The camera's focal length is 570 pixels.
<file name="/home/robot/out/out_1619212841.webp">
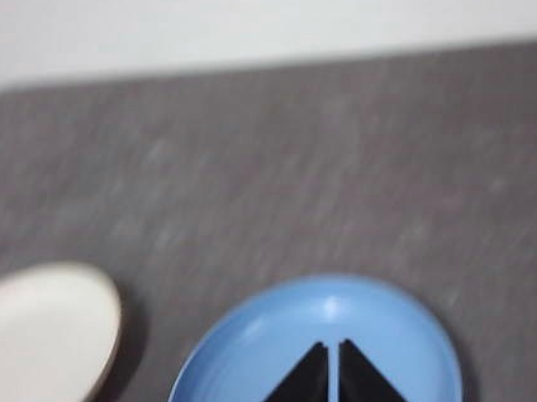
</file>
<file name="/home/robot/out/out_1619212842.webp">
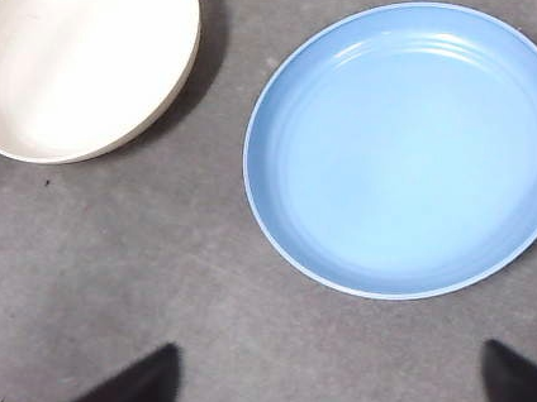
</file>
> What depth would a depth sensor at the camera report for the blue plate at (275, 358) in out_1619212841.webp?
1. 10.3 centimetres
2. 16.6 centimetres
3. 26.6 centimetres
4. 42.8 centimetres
4
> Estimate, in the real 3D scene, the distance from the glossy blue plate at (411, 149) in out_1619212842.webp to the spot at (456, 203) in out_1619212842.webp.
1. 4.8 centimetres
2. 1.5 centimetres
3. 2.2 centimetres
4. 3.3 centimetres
1
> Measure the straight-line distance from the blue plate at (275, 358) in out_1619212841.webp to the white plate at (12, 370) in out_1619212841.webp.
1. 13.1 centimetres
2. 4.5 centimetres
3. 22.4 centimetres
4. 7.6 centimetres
3
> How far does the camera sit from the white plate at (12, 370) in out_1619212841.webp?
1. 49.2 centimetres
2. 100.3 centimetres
1
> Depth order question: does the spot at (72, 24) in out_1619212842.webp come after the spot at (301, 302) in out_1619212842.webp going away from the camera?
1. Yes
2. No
1
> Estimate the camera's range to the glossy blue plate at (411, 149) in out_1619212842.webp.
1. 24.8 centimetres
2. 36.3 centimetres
2
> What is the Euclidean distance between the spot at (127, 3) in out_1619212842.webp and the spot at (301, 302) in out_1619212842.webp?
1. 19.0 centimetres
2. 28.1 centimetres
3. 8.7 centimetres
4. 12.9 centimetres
2
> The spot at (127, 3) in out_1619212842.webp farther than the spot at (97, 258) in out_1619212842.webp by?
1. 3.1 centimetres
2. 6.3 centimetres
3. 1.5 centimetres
2
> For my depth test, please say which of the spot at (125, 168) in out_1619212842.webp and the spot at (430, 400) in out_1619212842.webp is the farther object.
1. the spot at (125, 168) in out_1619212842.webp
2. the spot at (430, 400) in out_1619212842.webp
1
